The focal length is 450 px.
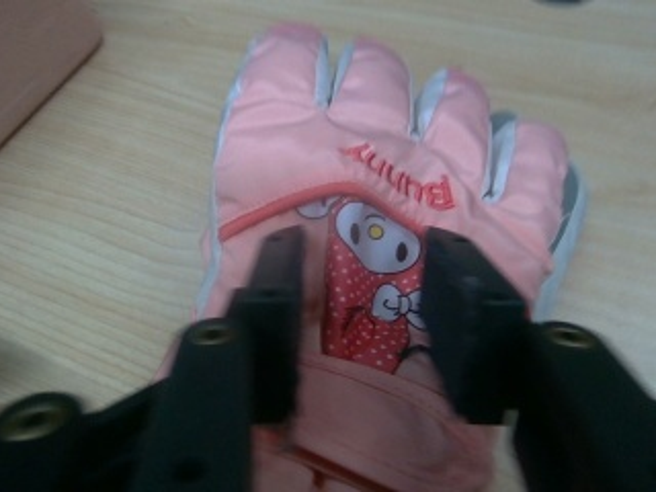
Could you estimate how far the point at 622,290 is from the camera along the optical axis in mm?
184

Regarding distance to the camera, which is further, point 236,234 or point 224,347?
point 236,234

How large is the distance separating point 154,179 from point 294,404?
0.191 metres

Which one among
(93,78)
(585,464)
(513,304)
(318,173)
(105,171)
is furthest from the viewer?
(93,78)

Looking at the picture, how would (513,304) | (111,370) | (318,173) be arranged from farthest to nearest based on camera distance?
(111,370)
(318,173)
(513,304)

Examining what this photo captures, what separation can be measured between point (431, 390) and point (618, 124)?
8.29 inches

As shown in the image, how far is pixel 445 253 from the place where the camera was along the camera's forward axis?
0.089 metres

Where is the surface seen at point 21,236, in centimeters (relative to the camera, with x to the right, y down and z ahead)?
(-15.6, -0.5, 22.2)

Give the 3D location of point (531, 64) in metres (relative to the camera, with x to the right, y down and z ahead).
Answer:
(0.119, -0.106, 0.261)

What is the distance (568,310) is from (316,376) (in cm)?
13.2

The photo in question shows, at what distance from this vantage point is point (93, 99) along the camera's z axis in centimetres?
27.6

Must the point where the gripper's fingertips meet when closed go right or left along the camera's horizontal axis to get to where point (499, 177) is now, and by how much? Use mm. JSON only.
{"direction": "right", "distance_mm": 44}

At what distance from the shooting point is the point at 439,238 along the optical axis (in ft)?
0.312

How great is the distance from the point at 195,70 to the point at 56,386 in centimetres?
20.1

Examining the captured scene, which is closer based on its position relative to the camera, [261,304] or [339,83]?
[261,304]

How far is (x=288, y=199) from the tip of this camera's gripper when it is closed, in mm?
25

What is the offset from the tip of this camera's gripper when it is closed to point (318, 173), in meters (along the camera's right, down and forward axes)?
(-0.009, -0.025, 0.002)

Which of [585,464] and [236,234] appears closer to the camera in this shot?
[585,464]

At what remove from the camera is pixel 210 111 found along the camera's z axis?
10.28 inches

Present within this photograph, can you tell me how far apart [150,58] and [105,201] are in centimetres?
12.1

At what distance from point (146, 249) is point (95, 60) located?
169 mm

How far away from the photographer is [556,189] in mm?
134

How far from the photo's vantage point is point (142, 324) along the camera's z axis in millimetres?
192

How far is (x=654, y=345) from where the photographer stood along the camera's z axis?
17.2 centimetres

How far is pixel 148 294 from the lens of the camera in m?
0.200

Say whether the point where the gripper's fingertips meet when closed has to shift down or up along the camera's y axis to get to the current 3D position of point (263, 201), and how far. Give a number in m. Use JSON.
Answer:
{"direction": "up", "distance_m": 0.018}

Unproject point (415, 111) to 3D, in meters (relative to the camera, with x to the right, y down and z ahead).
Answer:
(0.029, -0.045, 0.149)
